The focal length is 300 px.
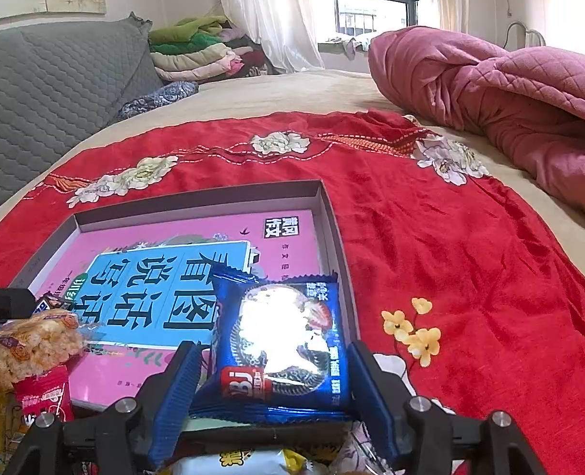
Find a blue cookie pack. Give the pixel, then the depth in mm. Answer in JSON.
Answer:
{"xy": [284, 347], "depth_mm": 103}

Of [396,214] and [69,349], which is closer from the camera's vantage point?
[69,349]

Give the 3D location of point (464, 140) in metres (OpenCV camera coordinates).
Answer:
(0.373, -0.219, 0.538)

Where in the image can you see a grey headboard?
(0,93)

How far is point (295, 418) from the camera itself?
0.091 m

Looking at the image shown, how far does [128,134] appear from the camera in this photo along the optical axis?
2.372 feet

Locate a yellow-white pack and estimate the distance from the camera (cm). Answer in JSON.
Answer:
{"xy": [231, 470], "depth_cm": 9.5}

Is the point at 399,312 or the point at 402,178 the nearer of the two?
the point at 399,312

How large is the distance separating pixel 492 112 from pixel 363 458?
67.3 centimetres

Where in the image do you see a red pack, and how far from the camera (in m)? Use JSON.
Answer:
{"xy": [43, 395], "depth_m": 0.090}

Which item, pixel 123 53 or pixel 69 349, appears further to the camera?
pixel 123 53

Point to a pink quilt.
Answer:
(543, 112)

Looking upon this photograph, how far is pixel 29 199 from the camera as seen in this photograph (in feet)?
1.356

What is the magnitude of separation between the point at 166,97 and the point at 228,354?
1363 millimetres

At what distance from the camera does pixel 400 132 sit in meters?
0.426

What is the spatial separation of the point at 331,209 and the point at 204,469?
0.655ft

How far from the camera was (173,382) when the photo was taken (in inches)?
3.11

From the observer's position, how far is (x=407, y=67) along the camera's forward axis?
0.570 meters

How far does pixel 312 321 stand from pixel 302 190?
19.3cm

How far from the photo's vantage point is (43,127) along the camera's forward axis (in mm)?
654

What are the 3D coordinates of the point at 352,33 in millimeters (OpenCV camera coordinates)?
(727, -2414, 2817)

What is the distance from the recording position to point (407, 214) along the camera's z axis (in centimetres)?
27.7
